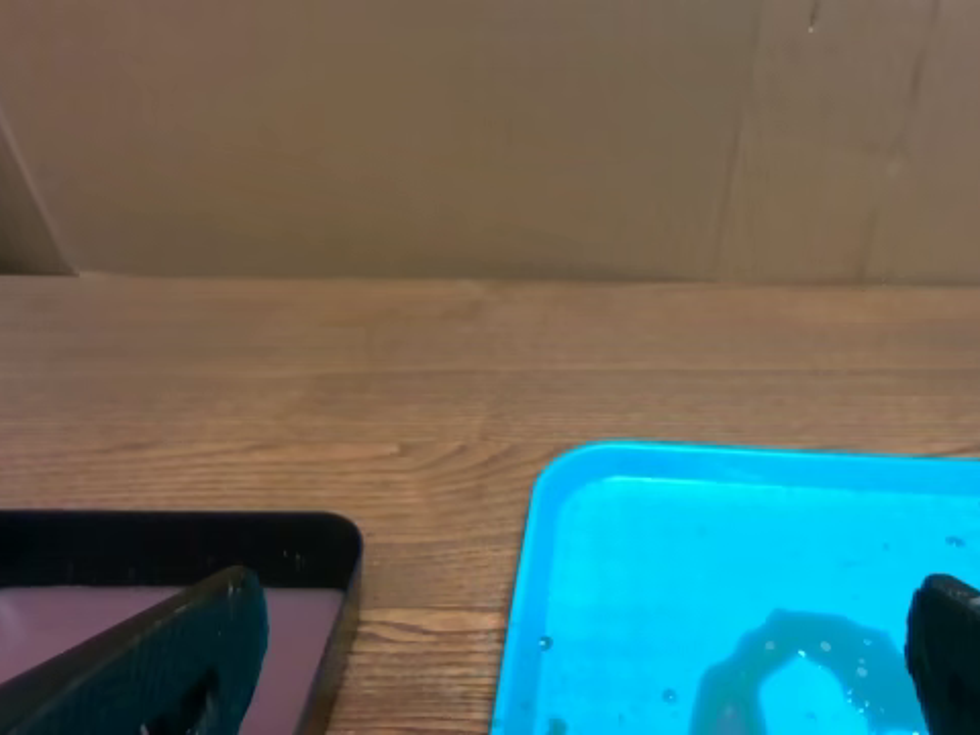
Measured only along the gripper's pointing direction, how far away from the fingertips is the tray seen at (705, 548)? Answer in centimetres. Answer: Something like 18.5 centimetres.
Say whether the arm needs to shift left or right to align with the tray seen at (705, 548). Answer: Right, no doubt.
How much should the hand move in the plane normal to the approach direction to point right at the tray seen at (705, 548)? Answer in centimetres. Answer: Go 5.8 centimetres right and 15.1 centimetres down.
